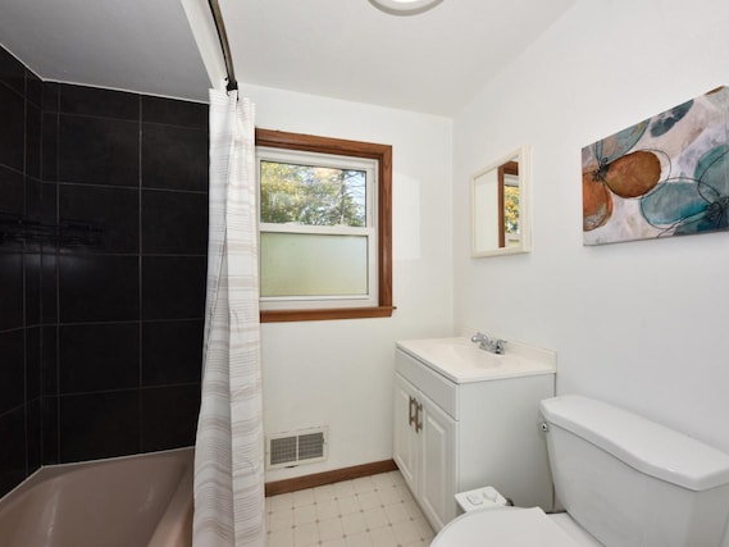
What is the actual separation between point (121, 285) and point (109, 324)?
0.20 metres

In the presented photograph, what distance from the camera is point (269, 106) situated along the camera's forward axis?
172 cm

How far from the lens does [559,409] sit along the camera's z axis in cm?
103

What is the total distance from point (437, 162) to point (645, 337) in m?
1.45

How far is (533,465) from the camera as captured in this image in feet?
4.18

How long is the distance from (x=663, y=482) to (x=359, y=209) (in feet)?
5.59

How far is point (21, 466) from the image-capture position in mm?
1299

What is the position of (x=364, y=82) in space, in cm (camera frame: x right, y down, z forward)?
(0, -104, 167)

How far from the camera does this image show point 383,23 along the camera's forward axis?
1289mm

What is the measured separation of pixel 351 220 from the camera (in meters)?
1.95

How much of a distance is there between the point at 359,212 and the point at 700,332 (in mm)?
1573

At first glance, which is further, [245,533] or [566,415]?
[245,533]

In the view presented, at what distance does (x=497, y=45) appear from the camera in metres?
1.41

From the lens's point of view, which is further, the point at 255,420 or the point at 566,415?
the point at 255,420

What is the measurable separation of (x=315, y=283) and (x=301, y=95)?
1100 mm

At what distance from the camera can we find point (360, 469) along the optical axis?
1.84 m

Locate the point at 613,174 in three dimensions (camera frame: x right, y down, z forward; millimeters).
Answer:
(848, -336, 1057)

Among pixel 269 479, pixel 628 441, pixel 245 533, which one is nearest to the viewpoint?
pixel 628 441

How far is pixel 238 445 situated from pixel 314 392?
2.02 ft

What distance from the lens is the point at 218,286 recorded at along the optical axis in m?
1.25

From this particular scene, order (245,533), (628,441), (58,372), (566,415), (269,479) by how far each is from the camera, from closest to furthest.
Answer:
1. (628,441)
2. (566,415)
3. (245,533)
4. (58,372)
5. (269,479)

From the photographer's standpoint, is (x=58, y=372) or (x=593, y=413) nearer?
(x=593, y=413)

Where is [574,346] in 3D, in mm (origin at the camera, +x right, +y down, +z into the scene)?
(819, 286, 1206)
